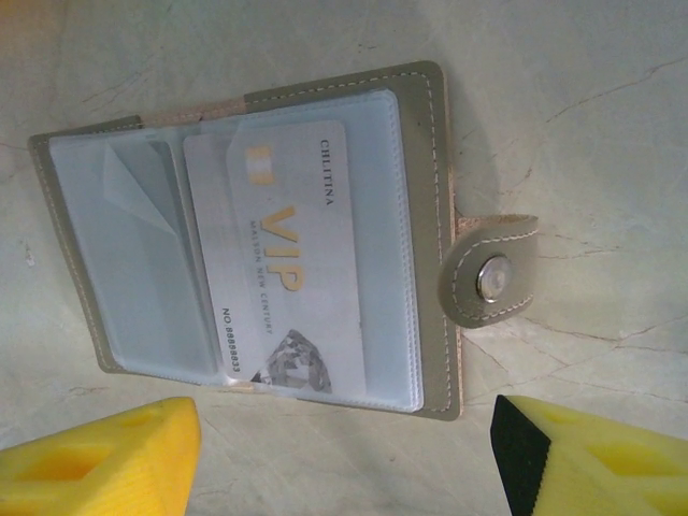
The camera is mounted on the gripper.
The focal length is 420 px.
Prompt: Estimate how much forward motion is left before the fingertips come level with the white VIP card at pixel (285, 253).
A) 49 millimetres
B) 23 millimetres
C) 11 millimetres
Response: A

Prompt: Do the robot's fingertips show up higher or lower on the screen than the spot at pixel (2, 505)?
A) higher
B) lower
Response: A

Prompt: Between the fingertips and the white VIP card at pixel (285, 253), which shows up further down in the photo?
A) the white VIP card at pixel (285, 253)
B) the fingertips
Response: B

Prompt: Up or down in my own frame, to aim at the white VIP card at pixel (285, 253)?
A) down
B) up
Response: B

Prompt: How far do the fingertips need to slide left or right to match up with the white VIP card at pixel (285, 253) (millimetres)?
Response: 18 millimetres to the left

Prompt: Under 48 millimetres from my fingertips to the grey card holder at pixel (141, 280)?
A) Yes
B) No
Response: B

